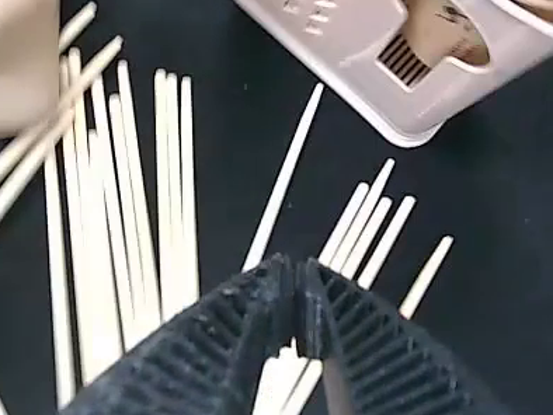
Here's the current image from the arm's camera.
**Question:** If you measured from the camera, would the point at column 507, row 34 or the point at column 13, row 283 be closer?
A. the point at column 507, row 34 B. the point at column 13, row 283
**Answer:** A.

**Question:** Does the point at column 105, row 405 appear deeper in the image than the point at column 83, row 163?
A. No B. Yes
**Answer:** A.

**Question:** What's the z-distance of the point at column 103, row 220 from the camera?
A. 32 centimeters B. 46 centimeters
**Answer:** A.

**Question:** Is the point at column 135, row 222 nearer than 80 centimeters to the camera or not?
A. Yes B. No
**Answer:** A.

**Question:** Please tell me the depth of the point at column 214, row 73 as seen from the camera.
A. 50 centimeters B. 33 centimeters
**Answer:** B.

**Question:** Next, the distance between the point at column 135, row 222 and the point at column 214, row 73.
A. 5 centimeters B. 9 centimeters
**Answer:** B.

